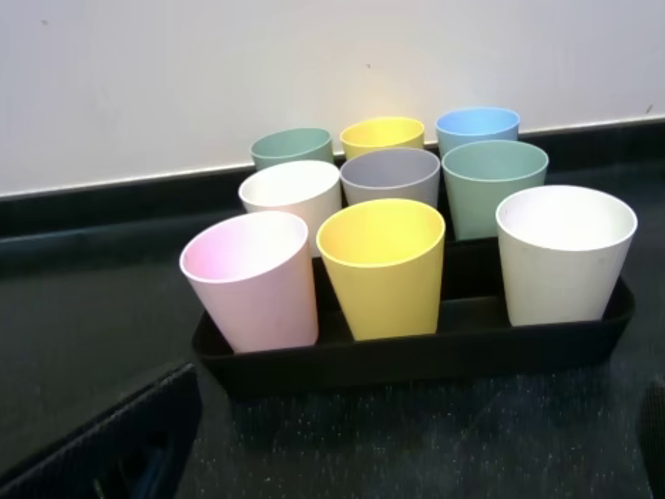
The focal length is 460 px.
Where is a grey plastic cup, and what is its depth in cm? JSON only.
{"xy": [393, 173], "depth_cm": 37.9}
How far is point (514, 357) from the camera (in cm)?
27.8
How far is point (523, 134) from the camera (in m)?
0.475
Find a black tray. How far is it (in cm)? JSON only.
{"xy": [479, 347], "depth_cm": 27.1}
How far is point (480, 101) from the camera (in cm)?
46.3
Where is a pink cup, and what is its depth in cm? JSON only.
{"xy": [244, 260], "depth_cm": 29.8}
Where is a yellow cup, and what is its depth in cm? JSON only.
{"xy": [380, 237], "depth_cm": 30.8}
